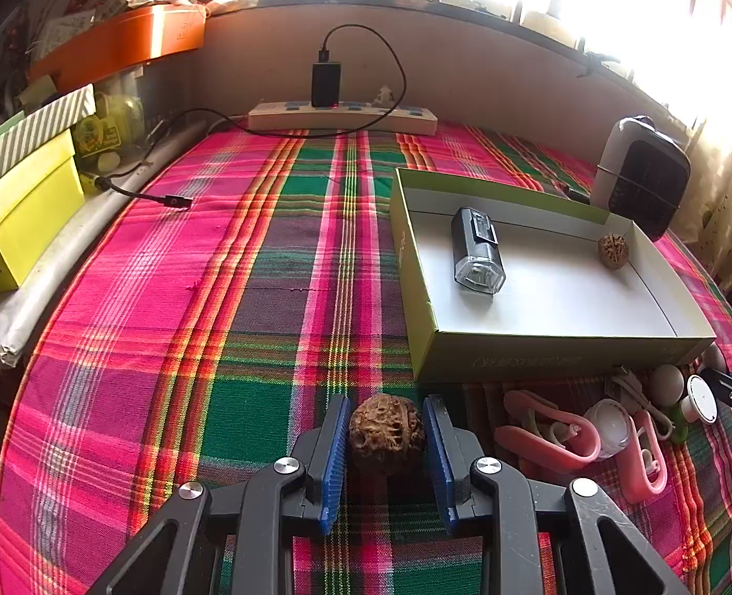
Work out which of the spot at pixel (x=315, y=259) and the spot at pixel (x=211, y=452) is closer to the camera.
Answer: The spot at pixel (x=211, y=452) sits closer.
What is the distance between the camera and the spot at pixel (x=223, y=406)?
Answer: Estimated at 4.8 inches.
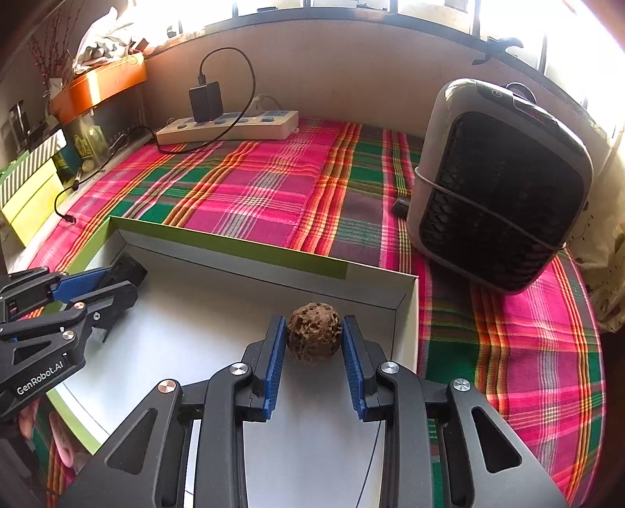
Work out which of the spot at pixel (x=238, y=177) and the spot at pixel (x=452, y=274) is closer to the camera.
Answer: The spot at pixel (x=452, y=274) sits closer.
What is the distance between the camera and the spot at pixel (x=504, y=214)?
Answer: Estimated at 4.1 inches.
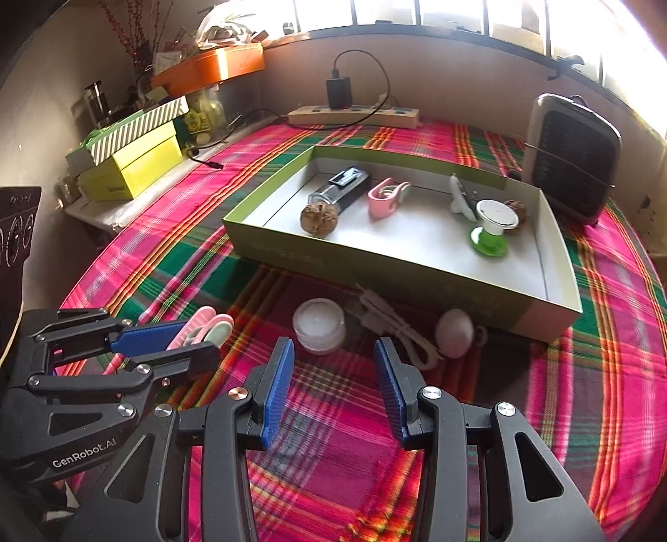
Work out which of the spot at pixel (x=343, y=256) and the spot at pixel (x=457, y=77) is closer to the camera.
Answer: The spot at pixel (x=343, y=256) sits closer.
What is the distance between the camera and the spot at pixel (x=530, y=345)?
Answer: Estimated at 4.8 inches.
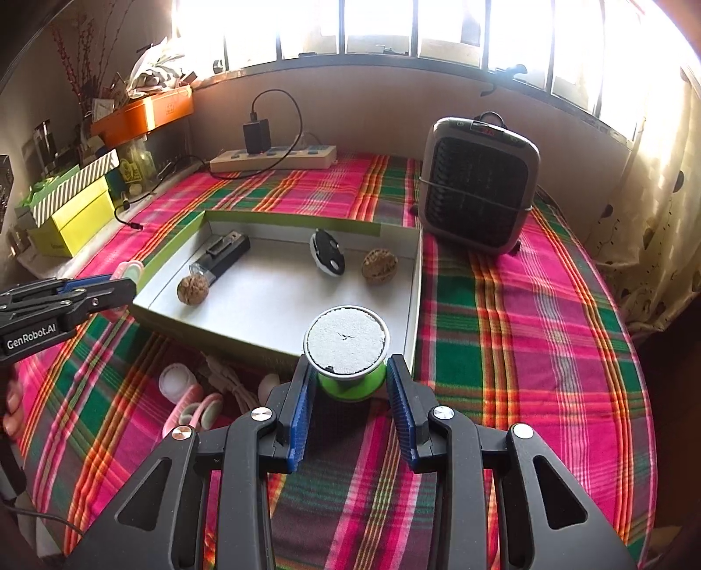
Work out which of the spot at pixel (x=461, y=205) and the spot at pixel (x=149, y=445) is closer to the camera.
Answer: The spot at pixel (x=149, y=445) sits closer.
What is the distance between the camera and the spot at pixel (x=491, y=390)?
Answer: Estimated at 6.4 inches.
